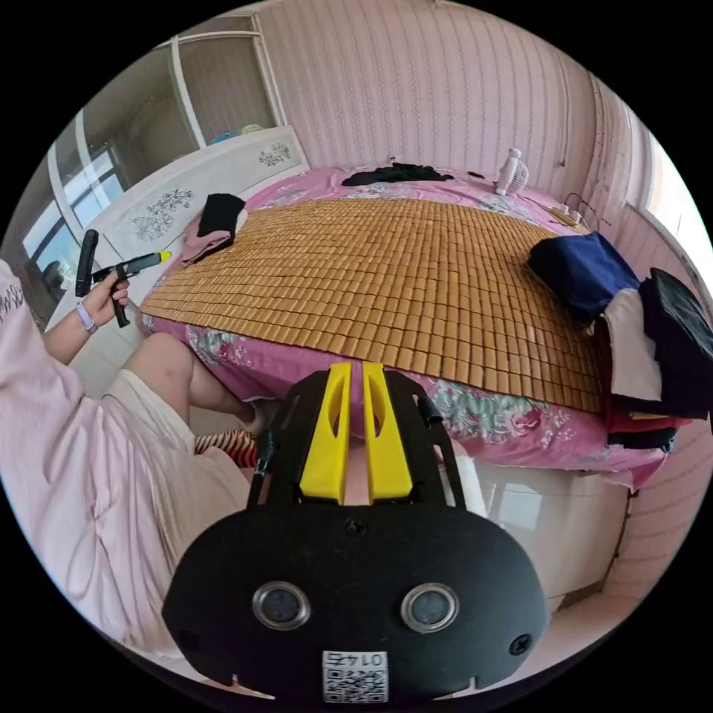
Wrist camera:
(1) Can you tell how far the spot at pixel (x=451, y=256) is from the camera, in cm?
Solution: About 54.2 centimetres from the camera.
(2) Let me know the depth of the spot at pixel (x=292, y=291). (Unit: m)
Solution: It's roughly 0.537 metres from the lens.
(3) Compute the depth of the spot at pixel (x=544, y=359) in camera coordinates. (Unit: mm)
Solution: Estimated at 342 millimetres.
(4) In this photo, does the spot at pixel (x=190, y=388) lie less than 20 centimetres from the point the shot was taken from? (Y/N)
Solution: N.
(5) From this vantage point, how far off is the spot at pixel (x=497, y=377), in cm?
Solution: Somewhere near 34.2 centimetres.
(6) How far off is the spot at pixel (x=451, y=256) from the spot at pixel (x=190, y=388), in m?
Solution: Best guess: 0.925 metres.
